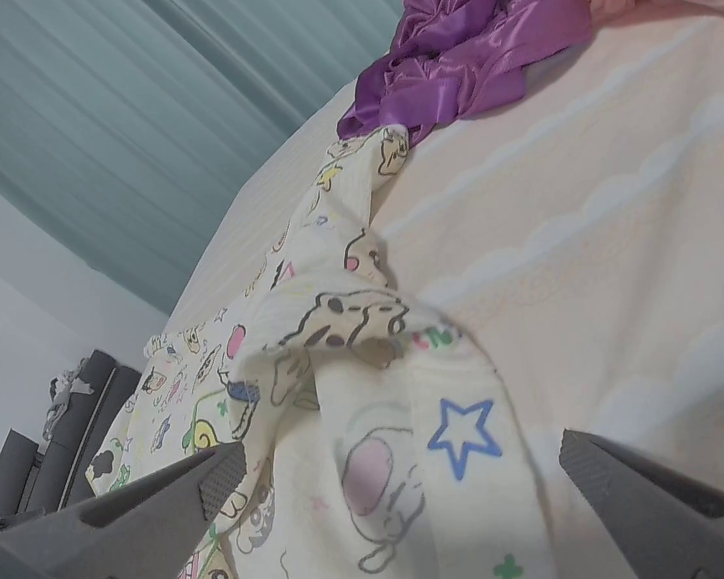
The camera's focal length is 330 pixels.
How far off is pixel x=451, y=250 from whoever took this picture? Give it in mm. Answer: About 153 millimeters from the camera.
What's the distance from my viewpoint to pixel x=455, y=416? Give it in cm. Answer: The camera is 9.9 centimeters from pixel x=455, y=416.
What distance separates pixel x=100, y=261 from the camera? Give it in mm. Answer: It's about 1846 millimeters away.
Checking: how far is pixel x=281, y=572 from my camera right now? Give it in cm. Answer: That's 10.7 centimeters.
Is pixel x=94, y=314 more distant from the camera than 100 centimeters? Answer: Yes
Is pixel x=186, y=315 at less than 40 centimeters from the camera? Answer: No
